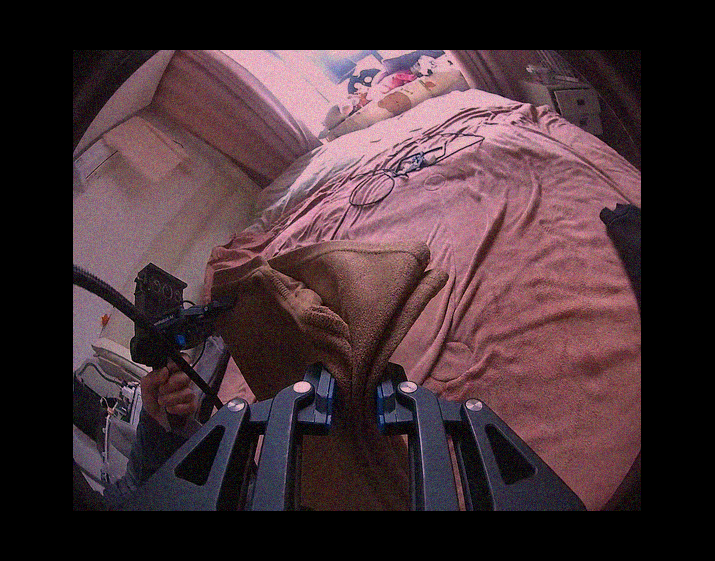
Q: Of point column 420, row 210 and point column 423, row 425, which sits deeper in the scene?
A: point column 420, row 210
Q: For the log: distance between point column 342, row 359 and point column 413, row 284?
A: 4.8cm
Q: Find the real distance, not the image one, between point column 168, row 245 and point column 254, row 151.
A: 90.8cm
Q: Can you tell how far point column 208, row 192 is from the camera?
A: 129.1cm
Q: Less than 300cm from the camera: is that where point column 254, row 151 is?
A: yes
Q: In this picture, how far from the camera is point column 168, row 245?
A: 101.0cm
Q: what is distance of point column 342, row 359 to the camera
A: 9.5cm
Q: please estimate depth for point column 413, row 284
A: 10.3cm
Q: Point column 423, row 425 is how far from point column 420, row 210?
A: 38.9cm
